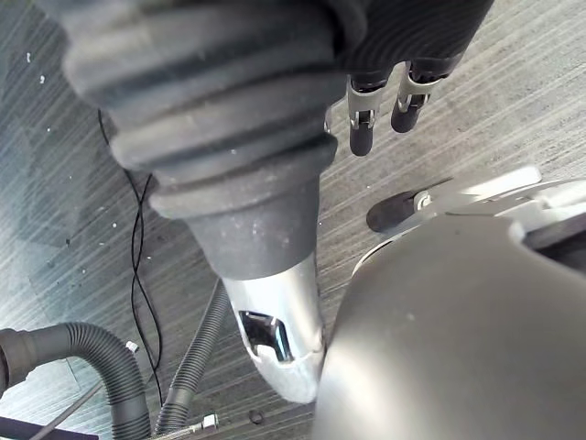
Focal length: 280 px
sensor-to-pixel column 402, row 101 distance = 16.2 cm
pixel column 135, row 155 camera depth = 4.6 cm
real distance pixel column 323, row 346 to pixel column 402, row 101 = 15.3 cm
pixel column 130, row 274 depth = 80.5 cm
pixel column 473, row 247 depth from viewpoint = 6.4 cm
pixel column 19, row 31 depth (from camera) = 84.7 cm
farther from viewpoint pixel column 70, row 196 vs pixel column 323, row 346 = pixel column 70, row 196
